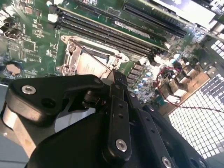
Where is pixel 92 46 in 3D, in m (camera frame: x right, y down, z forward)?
(-0.027, -0.054, 0.196)

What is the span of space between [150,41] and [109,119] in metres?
0.123

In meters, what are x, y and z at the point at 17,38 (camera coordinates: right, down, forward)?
(-0.121, -0.059, 0.176)

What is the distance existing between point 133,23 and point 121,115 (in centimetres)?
13.7

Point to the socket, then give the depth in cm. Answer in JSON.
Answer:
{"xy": [89, 59], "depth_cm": 20.5}

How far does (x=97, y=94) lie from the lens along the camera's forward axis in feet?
0.364

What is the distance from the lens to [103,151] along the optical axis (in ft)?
0.201

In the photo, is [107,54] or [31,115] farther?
[107,54]

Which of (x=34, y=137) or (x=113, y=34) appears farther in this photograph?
(x=113, y=34)

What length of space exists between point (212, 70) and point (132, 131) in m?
0.183

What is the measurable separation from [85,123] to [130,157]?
29 millimetres

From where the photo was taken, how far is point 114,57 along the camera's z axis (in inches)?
8.01

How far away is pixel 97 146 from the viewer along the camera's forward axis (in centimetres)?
6.6

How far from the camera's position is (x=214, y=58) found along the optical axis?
18.7 centimetres

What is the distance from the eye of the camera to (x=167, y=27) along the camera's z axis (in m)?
0.173

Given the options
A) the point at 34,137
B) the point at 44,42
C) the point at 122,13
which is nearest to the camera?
the point at 34,137

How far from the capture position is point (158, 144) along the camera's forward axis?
71 mm

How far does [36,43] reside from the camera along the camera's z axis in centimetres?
19.4
